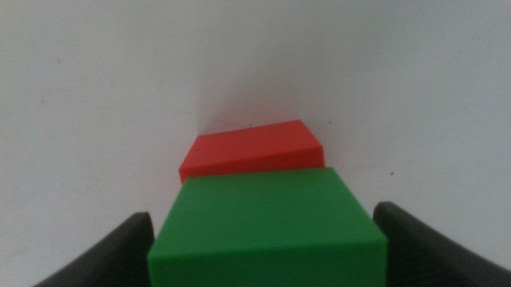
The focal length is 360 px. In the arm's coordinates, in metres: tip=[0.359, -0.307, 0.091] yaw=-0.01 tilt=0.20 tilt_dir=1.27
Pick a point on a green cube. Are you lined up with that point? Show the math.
Green cube: at (274, 228)
Spot straight below the gripper: (270, 232)
Error right in the image ≈ -0.001 m
Error up in the image ≈ 0.013 m
Image right, in the arm's axes = (cos(yaw), sin(yaw)) = (cos(-0.01), sin(-0.01)) = (1.000, -0.010)
Image up, in the arm's axes = (-sin(yaw), cos(yaw)) = (0.010, 1.000)
Move = error right × image right + error up × image up = -0.001 × (1.000, -0.010) + 0.013 × (0.010, 1.000) = (-0.001, 0.013) m
Goal = tip + move = (0.359, -0.307) + (-0.001, 0.013) = (0.358, -0.294) m
Distance to move = √((-0.001)² + 0.013²) = 0.013 m
Lined up (within 0.02 m)? 0.013 < 0.02, so yes
